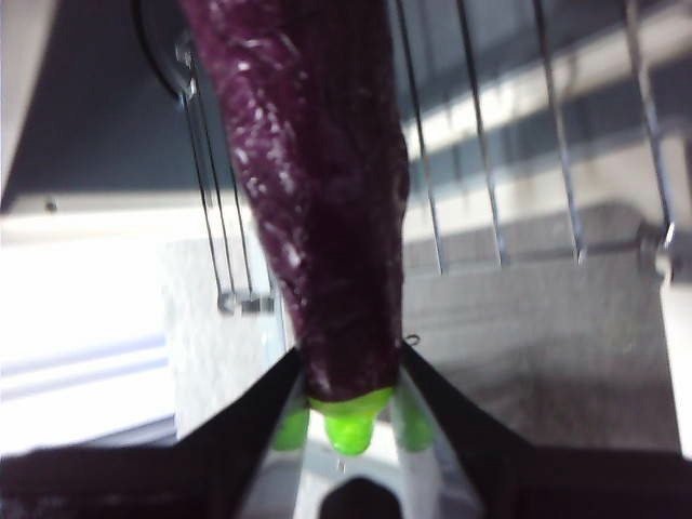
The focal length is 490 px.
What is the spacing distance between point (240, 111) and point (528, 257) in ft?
0.548

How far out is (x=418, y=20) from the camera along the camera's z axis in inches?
8.03

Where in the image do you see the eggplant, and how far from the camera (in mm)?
[314,217], 92 mm

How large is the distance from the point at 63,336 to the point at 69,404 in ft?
0.504

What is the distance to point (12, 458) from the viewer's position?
0.184 ft

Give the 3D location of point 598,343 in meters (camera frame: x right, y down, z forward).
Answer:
(0.099, 0.035, 0.199)

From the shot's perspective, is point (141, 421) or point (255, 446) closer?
point (255, 446)

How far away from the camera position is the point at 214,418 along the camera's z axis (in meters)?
0.088

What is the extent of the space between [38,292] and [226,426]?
3.779 feet

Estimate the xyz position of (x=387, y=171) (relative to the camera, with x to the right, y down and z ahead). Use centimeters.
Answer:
(0.6, -1.7, 9.6)

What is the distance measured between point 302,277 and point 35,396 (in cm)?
118.4

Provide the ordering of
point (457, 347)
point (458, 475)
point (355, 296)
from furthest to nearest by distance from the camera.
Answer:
point (457, 347) > point (355, 296) > point (458, 475)

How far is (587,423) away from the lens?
0.206m

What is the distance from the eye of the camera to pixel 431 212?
24.2 centimetres

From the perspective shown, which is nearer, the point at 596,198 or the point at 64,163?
the point at 596,198

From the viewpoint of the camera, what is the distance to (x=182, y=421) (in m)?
0.624

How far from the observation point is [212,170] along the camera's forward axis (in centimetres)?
32.6

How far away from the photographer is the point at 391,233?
10.1cm
